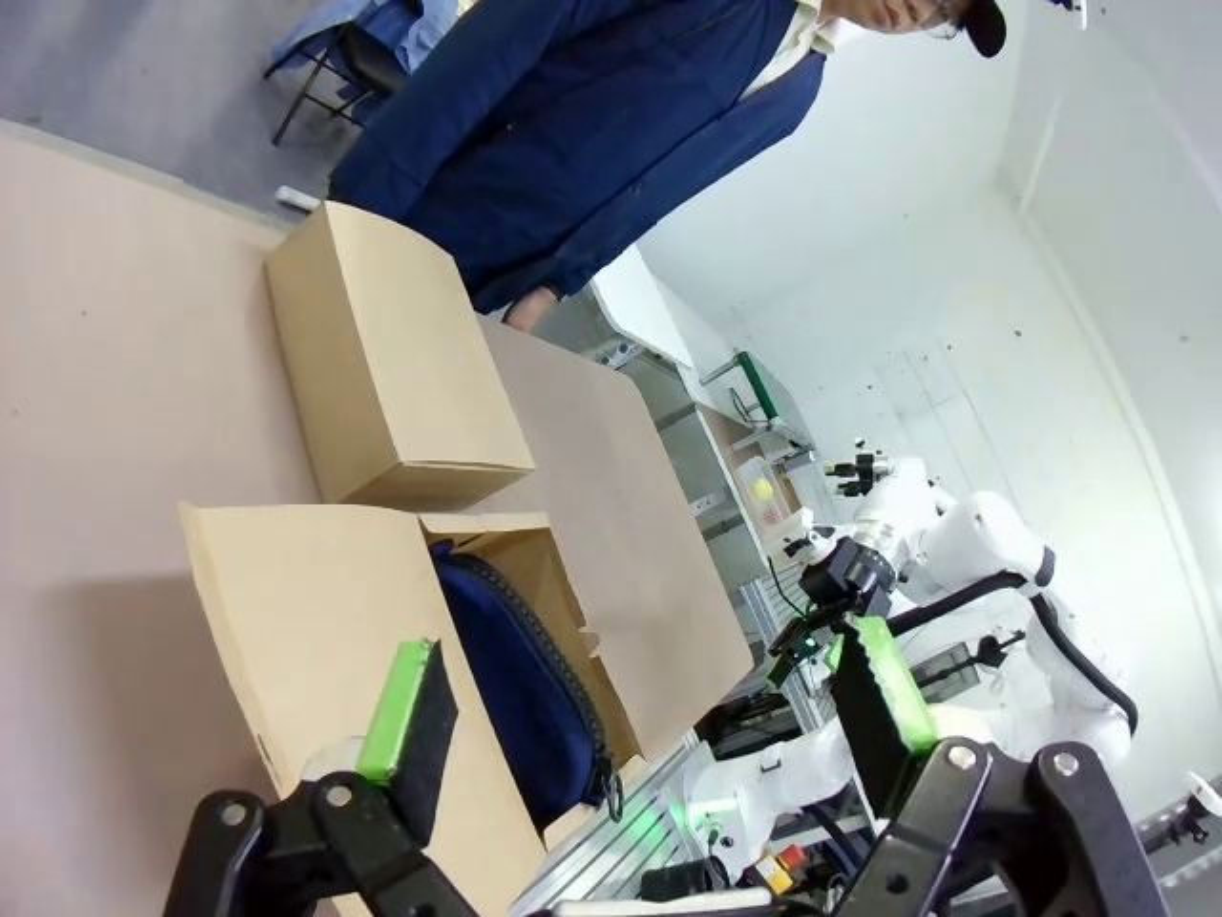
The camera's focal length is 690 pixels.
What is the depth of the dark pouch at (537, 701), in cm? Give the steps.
True span ≈ 18.7 cm
Endpoints: (478, 558), (578, 800)
Span in pixels = √((578 - 478)² + (800 - 558)²) = 262 px
Distance from the camera = focal length · true span / span in pixels = 690 · 18.7 / 262 = 49.2 cm
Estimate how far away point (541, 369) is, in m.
0.97
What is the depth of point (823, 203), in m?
3.05
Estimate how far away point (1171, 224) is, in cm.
212.9
